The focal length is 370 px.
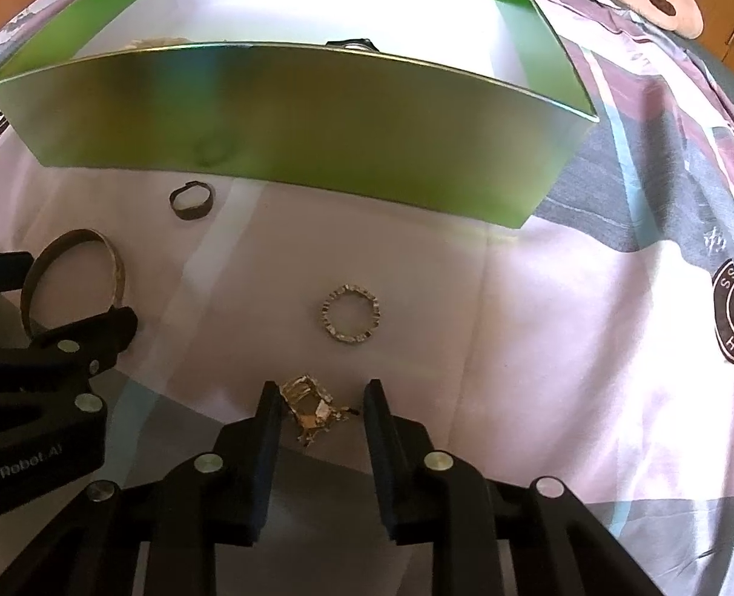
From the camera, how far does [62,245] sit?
132 mm

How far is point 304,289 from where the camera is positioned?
14.0 cm

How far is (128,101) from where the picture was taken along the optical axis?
0.112 metres

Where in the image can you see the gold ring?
(310,404)

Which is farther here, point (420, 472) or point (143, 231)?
point (143, 231)

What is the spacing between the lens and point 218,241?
144 mm

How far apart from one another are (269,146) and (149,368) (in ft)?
0.324

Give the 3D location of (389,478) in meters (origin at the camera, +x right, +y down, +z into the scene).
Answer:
(0.006, 0.039, 0.074)

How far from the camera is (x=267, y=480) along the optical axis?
76mm

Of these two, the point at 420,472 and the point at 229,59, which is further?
the point at 229,59

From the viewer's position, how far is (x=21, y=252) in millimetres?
116

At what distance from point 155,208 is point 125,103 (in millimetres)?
52

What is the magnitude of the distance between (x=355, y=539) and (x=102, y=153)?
0.672 feet

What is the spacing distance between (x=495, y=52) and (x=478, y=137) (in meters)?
0.158

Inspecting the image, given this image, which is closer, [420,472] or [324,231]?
[420,472]

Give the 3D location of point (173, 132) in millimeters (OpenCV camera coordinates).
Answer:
(-80, -70, 131)

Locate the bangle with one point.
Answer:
(74, 280)

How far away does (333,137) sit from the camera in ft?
0.422

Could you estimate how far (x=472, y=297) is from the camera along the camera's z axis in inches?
5.78
